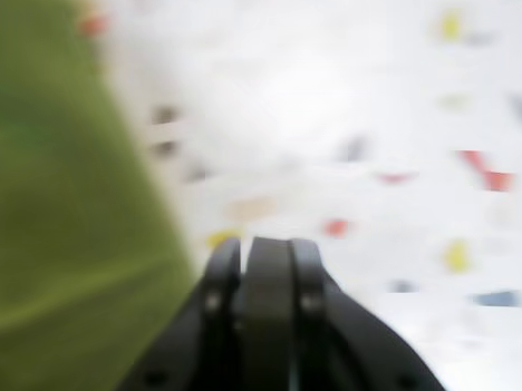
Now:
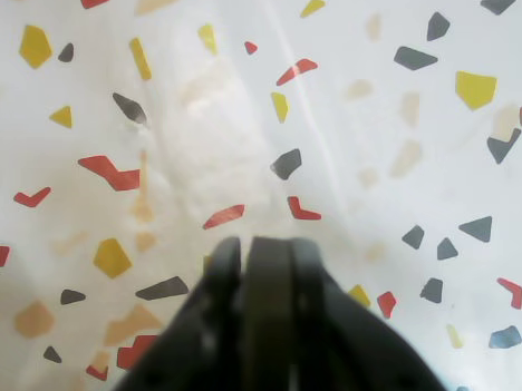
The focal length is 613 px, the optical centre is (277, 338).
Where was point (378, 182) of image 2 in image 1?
out of view
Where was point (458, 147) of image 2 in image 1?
out of view
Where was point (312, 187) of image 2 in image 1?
out of view
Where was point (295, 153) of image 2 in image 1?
out of view
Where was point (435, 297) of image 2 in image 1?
out of view
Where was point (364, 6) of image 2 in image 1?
out of view
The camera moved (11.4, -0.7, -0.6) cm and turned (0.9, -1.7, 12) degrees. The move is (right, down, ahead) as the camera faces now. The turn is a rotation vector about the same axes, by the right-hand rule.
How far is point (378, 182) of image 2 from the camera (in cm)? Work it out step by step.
Same point in image 1: out of view, so can't triangulate
Depth by eye ≈ 19.6 cm
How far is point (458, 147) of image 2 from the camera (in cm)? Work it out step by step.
Same point in image 1: out of view, so can't triangulate
Depth by eye ≈ 19.3 cm
